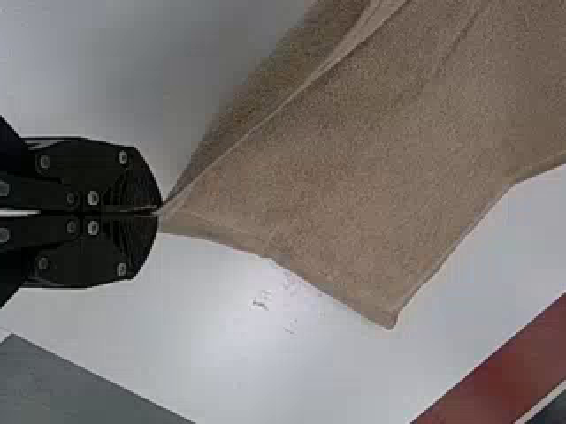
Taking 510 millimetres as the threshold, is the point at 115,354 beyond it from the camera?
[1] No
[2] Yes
[1] No
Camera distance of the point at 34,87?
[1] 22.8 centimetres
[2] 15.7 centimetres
[1] 22.8 centimetres
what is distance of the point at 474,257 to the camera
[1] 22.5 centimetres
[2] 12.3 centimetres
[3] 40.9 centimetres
[3] 40.9 centimetres
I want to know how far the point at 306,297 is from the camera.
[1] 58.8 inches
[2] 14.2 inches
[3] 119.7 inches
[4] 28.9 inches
[2] 14.2 inches
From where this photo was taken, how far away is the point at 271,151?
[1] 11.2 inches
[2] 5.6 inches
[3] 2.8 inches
[1] 11.2 inches
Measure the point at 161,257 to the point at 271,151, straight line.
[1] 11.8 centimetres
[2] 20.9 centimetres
[1] 11.8 centimetres
